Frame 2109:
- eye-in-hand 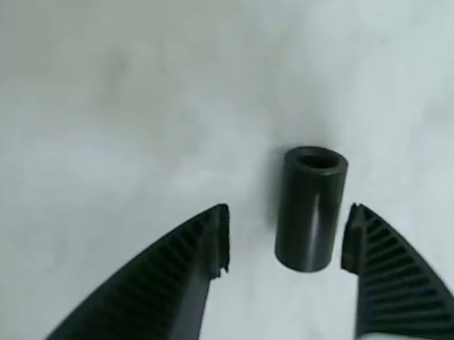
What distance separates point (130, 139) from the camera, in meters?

roughly 0.149 m

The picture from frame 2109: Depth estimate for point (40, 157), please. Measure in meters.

roughly 0.154 m

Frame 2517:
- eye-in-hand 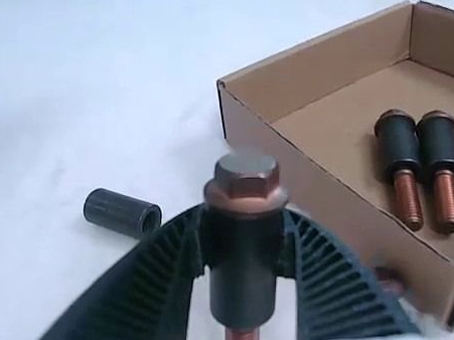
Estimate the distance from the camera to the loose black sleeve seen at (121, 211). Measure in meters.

roughly 0.220 m

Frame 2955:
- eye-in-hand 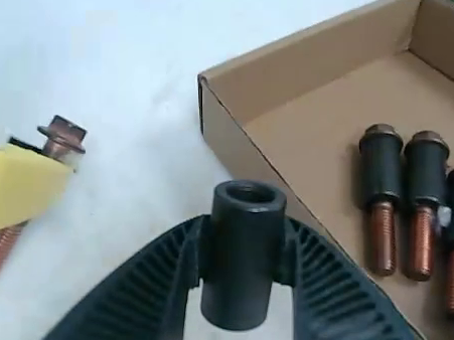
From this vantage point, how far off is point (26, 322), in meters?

roughly 0.182 m

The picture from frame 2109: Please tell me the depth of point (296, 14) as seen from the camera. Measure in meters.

roughly 0.128 m

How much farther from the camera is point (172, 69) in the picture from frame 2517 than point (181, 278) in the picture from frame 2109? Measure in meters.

0.271 m

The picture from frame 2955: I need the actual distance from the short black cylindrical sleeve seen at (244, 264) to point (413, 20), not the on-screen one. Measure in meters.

roughly 0.211 m

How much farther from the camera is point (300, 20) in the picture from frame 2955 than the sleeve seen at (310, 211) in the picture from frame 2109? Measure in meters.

0.161 m

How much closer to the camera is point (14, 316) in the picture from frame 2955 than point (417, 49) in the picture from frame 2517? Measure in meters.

0.126 m

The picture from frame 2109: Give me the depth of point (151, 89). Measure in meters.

roughly 0.140 m

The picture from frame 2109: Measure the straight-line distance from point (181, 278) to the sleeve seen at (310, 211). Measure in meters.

roughly 0.050 m

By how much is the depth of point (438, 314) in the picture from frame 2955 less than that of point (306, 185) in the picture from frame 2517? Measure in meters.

0.030 m

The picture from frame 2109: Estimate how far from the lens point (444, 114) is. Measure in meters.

roughly 0.139 m

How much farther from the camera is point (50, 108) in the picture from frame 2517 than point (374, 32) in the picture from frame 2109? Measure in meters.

0.210 m

